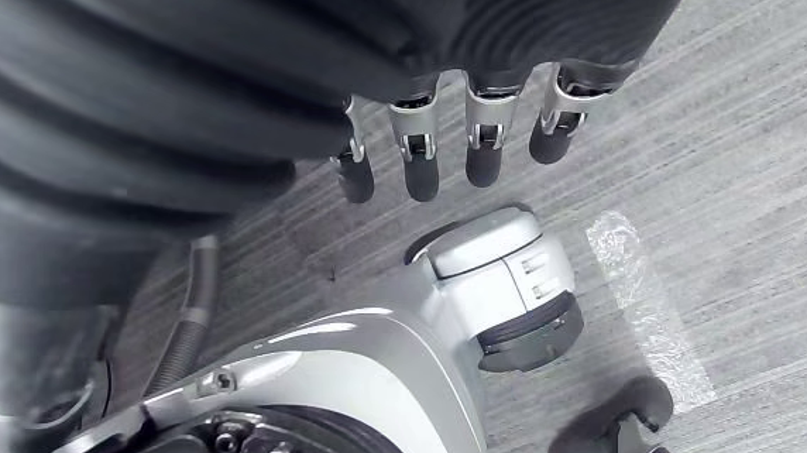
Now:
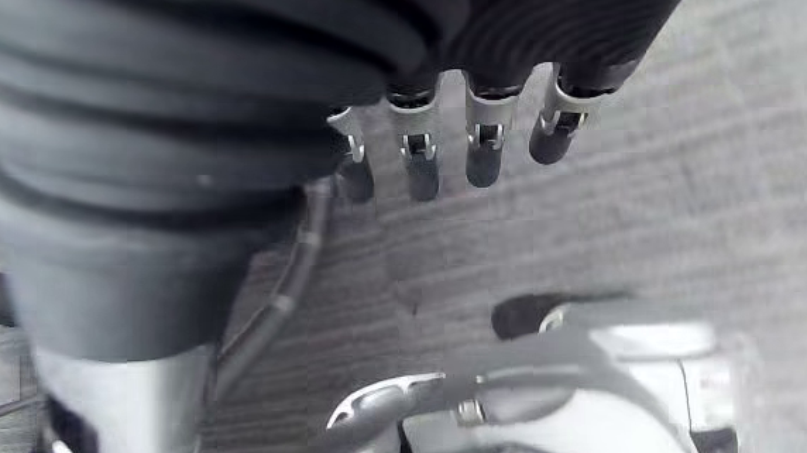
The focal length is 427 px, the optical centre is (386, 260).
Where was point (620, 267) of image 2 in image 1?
[499, 182]
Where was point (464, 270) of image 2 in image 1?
[366, 226]
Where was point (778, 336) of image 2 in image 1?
[641, 203]
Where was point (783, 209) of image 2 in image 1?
[621, 88]
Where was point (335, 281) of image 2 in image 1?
[250, 274]
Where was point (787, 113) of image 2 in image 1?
out of view
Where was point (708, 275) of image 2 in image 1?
[573, 167]
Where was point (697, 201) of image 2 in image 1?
hidden
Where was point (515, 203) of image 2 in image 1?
[393, 149]
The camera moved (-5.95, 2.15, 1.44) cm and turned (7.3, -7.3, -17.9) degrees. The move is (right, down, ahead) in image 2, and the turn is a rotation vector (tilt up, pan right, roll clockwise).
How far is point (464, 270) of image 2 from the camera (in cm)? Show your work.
Match in image 1: (366, 226)
Lens distortion: small
Without the rotation = (366, 226) rotated by (-7.3, 7.3, 17.9) degrees = (423, 284)
Parallax in x = 423 - 464 = -41 px
Pixels from centre = 423 - 386 = 37 px
Depth = (focal length * move right - pixels from centre * move ahead) / parallax = (427 * (-5.95) - 37 * 1.44) / (-41) = (-2540.65 - 53.28) / (-41) = -2593.93 / (-41) = 63.3 cm
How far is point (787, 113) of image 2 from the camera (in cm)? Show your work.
Match in image 1: out of view, so can't triangulate
Depth ~ 50.7 cm
